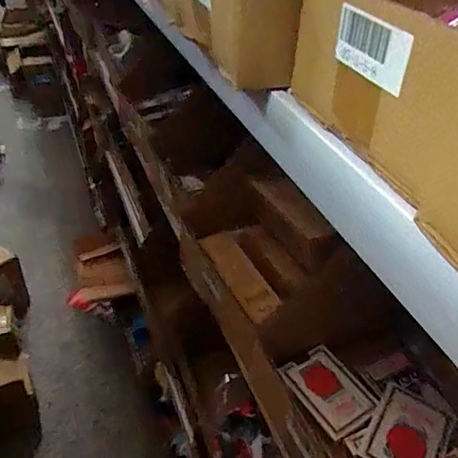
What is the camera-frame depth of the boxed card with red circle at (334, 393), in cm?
46.8
